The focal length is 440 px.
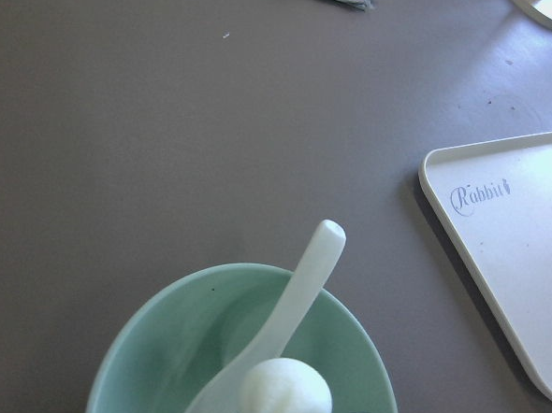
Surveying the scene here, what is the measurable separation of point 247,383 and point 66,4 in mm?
308

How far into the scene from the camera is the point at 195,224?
27.4 cm

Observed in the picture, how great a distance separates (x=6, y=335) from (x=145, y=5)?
0.27m

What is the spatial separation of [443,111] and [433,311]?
0.22 meters

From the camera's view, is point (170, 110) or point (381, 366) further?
point (170, 110)

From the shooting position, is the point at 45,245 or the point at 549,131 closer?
the point at 45,245

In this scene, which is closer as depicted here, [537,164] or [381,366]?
[381,366]

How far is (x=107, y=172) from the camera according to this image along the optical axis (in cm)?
26.9

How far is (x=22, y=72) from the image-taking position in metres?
0.28

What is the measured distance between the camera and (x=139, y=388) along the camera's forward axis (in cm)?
19.1

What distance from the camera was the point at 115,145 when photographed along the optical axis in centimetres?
28.0

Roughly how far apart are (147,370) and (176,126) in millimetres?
171

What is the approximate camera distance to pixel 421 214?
354 millimetres

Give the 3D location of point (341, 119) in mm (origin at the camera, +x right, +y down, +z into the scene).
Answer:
(56, -76, 375)

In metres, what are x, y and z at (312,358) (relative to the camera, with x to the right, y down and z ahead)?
(0.019, 0.080, 0.228)

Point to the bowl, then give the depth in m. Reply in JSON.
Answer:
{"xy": [162, 350], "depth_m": 0.201}

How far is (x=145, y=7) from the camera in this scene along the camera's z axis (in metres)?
0.35

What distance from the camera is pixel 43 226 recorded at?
239 mm

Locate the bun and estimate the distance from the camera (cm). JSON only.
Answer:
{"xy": [285, 396], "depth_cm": 15.4}
